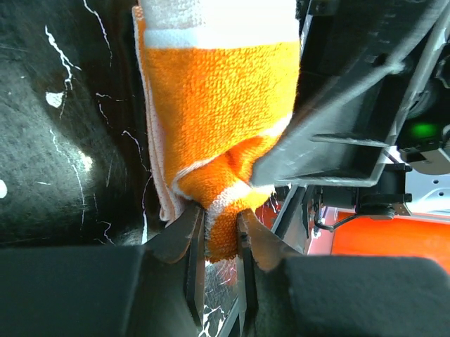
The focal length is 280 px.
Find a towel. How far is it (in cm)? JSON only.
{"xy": [219, 62], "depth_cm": 9.9}
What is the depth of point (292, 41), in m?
0.11
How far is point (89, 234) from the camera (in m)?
0.11
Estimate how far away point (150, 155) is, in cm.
13.4
